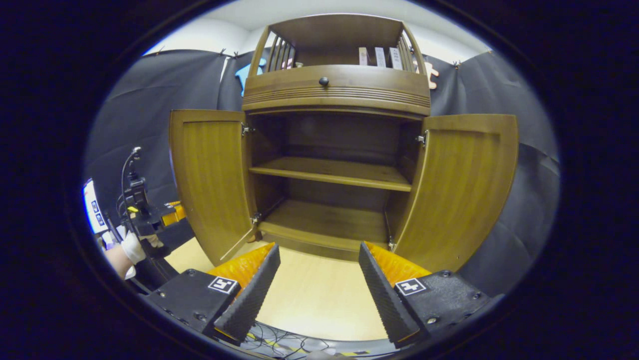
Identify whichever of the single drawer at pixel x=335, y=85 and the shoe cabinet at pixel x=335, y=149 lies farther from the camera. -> The shoe cabinet sits farther back.
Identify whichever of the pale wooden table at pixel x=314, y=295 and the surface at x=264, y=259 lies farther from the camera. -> The pale wooden table at pixel x=314, y=295 sits farther back.
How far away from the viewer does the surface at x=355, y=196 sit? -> Estimated at 82.6 cm.
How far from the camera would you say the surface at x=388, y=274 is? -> Somewhere near 8.8 cm.
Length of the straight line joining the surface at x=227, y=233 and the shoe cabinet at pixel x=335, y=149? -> They're about 63.8 cm apart.
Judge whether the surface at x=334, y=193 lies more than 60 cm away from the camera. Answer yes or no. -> yes
